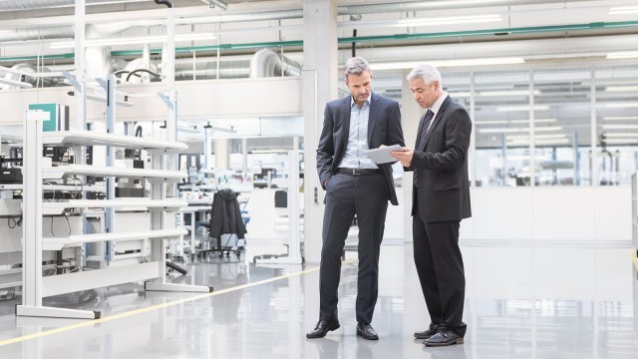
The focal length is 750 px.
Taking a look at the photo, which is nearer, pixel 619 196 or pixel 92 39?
pixel 92 39

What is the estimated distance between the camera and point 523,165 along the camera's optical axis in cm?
1378

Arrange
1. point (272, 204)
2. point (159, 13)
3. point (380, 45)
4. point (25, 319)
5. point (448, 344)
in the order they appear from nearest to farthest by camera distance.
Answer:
point (448, 344)
point (25, 319)
point (159, 13)
point (380, 45)
point (272, 204)

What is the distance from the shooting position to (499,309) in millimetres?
4902

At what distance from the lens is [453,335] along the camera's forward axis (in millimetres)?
3586

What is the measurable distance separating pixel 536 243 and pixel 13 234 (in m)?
9.90

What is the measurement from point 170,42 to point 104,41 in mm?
3859

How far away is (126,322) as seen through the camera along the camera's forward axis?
14.5 ft

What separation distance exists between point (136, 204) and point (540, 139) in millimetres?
10074

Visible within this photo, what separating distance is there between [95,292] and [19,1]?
14.7 ft

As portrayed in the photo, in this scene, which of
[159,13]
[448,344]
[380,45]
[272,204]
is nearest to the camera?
[448,344]

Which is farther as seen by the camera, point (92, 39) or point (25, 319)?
point (92, 39)

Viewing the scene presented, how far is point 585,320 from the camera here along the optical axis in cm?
443

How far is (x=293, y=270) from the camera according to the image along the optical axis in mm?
7992

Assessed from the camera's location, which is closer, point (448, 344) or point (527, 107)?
point (448, 344)

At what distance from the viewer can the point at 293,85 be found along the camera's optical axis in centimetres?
969

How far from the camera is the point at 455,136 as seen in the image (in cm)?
352

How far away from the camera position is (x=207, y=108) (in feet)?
33.4

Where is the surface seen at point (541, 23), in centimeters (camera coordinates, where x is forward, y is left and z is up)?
(1196, -355, 248)

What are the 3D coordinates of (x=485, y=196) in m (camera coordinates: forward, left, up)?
(13.62, -3.03, -0.32)

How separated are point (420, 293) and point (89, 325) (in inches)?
100

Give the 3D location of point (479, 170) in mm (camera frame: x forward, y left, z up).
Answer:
(13945, -2987, 176)

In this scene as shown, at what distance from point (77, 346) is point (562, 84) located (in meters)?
11.7
